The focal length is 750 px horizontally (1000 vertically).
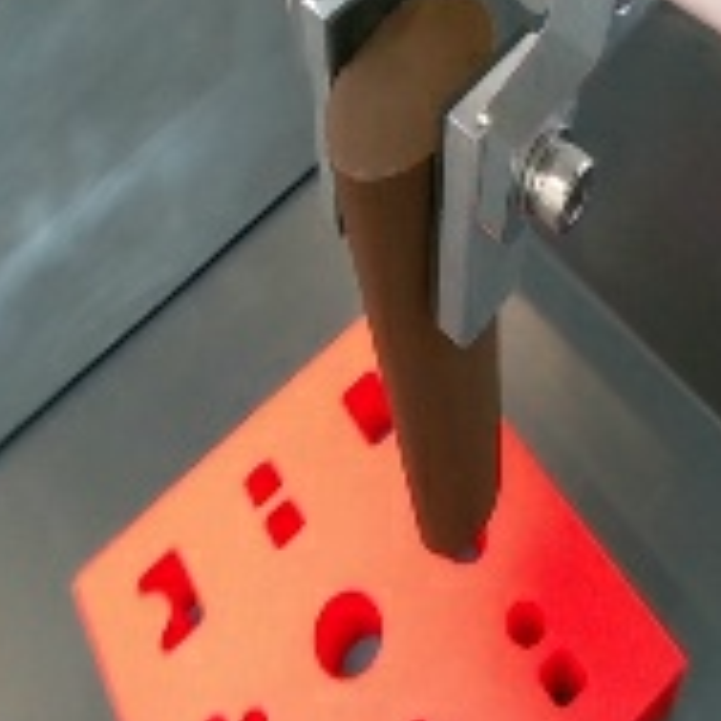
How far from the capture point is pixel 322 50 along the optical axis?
13.0cm

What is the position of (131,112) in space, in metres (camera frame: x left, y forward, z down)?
(0.169, 0.558, -0.137)

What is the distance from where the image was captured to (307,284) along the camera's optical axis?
54.4 centimetres

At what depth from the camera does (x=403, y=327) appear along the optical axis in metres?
0.15

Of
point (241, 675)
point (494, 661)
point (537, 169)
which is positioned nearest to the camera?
point (537, 169)

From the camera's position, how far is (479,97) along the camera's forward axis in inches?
4.40

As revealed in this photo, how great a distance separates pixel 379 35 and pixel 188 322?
44.1 cm

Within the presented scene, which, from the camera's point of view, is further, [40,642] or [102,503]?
[102,503]

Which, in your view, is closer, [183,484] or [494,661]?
[494,661]

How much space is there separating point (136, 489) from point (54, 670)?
0.10 m

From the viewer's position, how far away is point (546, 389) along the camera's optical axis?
0.46 m

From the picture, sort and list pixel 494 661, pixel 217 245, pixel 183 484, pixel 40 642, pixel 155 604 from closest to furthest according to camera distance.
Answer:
pixel 494 661 → pixel 155 604 → pixel 183 484 → pixel 40 642 → pixel 217 245

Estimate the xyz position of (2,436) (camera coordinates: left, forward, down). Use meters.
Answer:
(0.257, 0.537, 0.041)

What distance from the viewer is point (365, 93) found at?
129 mm

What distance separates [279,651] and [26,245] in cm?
31.2

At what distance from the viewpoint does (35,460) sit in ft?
1.74

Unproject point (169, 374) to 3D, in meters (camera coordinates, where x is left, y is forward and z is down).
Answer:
(0.136, 0.536, 0.008)

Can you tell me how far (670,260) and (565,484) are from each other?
0.374ft

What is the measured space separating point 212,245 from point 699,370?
0.35 metres

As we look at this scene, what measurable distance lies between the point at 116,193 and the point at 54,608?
0.23 metres

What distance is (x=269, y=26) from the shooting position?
1.909 feet

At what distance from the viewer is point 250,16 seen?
0.58 meters

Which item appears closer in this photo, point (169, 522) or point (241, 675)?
point (241, 675)
